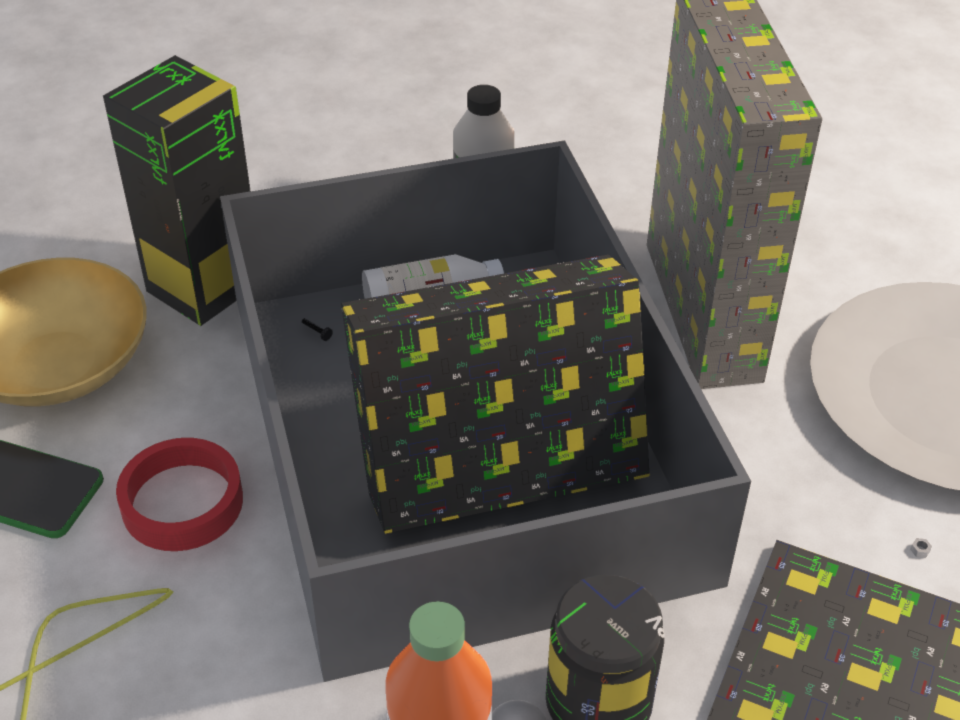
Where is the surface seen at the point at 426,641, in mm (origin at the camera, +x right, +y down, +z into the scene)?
(-29, 152, 738)

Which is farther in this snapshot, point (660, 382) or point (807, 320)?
point (807, 320)

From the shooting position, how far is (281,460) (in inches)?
36.75

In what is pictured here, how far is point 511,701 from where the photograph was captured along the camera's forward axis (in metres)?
0.892

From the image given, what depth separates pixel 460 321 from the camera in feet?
3.130

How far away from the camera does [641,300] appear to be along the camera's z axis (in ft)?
3.436

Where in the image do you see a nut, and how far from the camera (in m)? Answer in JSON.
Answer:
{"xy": [922, 544], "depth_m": 1.026}

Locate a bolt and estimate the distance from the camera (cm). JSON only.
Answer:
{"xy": [323, 332], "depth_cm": 116.9}

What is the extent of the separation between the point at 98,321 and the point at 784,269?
1.907ft

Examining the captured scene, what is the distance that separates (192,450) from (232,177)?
233mm

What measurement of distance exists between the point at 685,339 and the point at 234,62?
24.71 inches

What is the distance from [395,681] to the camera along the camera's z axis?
2.538 feet

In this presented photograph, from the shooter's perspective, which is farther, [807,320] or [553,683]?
[807,320]

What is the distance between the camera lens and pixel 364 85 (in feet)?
4.787

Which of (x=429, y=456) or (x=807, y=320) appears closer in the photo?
(x=429, y=456)

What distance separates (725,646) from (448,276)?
39.4 cm

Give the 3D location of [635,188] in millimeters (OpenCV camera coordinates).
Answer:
(152, -168, 1336)

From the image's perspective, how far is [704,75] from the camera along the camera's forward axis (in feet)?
3.397

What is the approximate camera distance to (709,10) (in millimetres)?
1060
